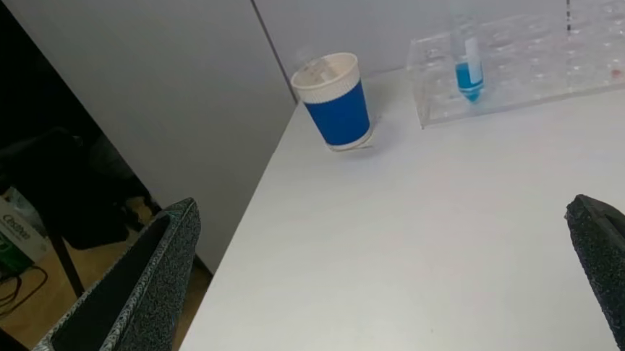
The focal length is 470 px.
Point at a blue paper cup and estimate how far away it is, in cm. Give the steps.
Location: (326, 81)
Edges: (321, 57), (340, 150)
Span in the image = √((340 - 321)² + (150 - 57)²) = 95 px
Actual span ≈ 11.5 cm
Distance from the camera = focal length × actual span / span in the image = 470 × 11.5 / 95 = 56.9 cm
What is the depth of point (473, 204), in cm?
42.4
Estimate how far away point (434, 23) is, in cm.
64.2
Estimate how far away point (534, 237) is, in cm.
37.2
